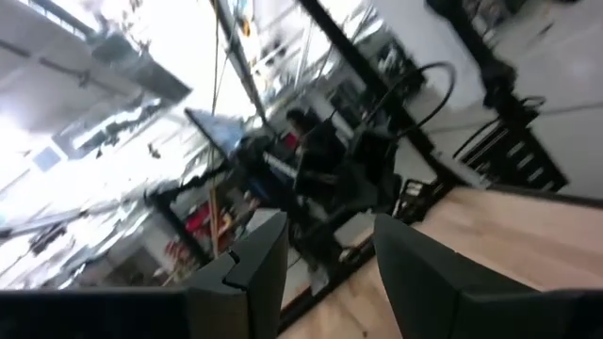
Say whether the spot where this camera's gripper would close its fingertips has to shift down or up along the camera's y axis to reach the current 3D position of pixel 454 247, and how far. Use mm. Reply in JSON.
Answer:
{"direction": "down", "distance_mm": 99}

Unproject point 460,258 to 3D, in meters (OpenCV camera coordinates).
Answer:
(0.036, 0.020, 0.071)

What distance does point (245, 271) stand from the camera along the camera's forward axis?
0.065m

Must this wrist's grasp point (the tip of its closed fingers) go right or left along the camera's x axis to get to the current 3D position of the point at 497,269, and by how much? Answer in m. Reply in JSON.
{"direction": "right", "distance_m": 0.241}

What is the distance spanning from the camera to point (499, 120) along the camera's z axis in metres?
0.758

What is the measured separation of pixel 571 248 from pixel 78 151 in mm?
4439

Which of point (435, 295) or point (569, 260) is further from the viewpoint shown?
point (569, 260)

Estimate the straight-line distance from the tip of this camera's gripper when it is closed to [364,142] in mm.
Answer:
288

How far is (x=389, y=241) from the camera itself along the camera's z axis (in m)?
0.089

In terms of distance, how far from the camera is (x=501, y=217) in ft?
1.502

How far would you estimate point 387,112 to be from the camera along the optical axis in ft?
2.447

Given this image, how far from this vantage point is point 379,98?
2.359 ft

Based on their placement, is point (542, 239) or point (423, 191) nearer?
point (542, 239)

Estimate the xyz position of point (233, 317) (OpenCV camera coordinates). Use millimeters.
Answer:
(-11, 23, 48)

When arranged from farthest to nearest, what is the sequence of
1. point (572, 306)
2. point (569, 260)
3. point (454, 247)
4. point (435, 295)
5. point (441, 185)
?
point (441, 185) → point (454, 247) → point (569, 260) → point (435, 295) → point (572, 306)

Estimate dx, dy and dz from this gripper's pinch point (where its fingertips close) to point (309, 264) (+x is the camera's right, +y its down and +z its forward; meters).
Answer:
(0.004, 0.215, 0.669)

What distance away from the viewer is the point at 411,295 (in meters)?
0.077

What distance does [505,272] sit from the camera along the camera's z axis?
38.1cm

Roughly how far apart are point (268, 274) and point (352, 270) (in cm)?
60.6

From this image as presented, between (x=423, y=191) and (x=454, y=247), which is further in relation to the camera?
(x=423, y=191)

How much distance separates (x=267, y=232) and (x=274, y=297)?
18 millimetres

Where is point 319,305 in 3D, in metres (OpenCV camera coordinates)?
(0.032, 0.271, 0.619)

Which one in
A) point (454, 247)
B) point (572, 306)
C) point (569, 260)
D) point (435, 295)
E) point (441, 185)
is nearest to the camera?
point (572, 306)

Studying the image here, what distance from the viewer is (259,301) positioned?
0.064 m

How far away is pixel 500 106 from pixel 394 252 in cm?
82.5

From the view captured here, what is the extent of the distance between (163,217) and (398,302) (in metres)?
1.094

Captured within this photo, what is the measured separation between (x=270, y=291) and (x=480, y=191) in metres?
0.571
